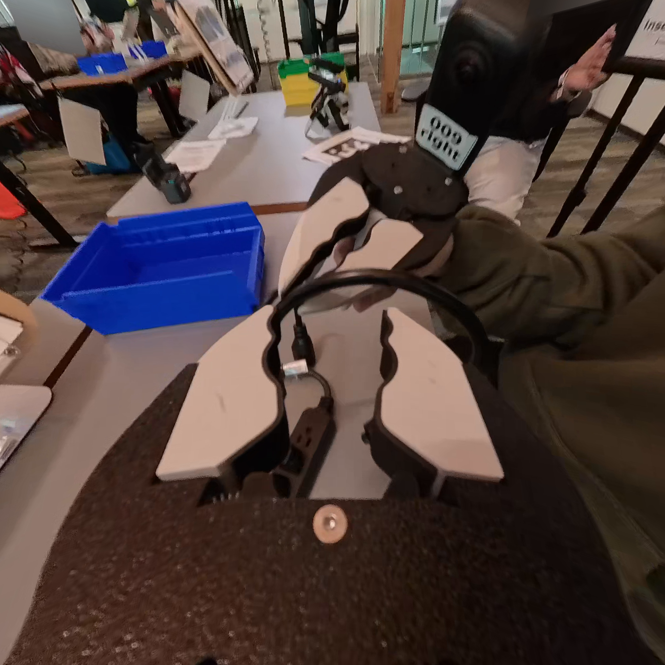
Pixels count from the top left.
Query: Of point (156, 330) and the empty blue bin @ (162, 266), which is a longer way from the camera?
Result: the empty blue bin @ (162, 266)
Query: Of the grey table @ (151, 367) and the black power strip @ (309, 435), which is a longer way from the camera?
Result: the grey table
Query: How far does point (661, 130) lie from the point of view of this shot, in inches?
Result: 19.7 in
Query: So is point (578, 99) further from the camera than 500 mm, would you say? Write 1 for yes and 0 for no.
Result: 1
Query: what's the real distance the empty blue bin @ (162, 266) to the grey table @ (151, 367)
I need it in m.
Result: 0.263 m
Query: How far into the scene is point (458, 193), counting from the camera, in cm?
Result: 19.3 cm
